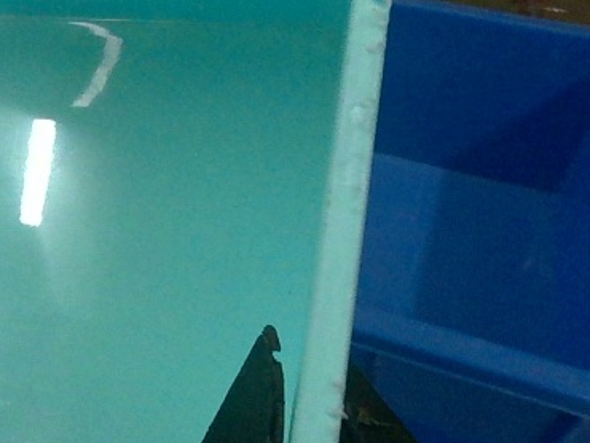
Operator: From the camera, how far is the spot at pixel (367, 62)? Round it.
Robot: Roughly 7 centimetres
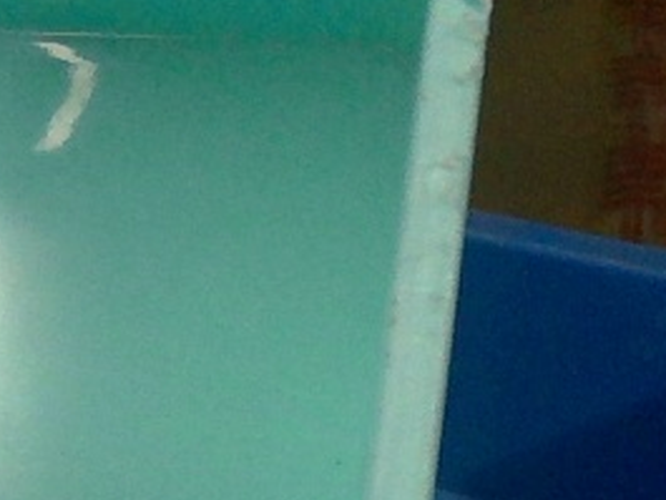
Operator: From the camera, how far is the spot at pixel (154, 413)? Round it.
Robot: Roughly 16 centimetres
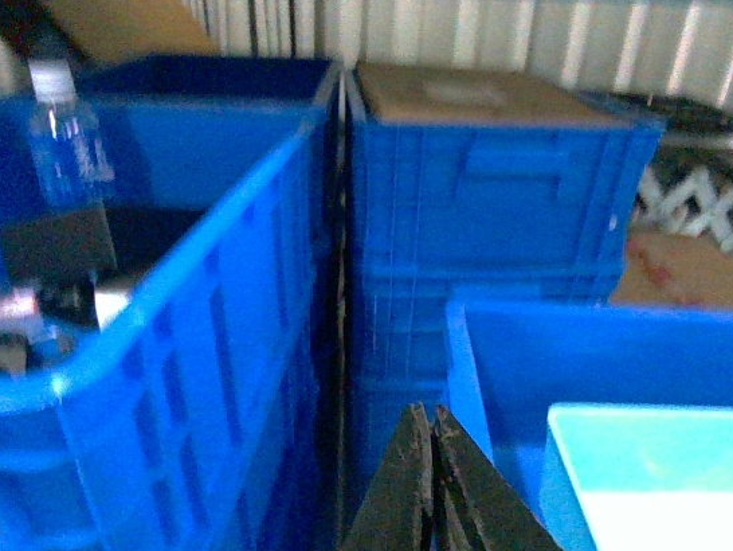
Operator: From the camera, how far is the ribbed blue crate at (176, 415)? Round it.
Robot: Roughly 26 centimetres
